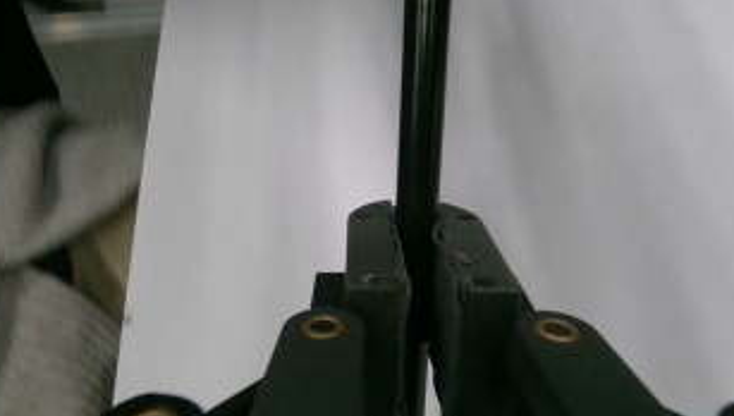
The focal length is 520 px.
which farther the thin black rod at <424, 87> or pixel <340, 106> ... pixel <340, 106>
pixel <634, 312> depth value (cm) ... 16.1
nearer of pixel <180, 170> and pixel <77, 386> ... pixel <180, 170>
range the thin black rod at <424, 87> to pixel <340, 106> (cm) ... 12.0
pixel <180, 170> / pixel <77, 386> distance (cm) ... 11.4
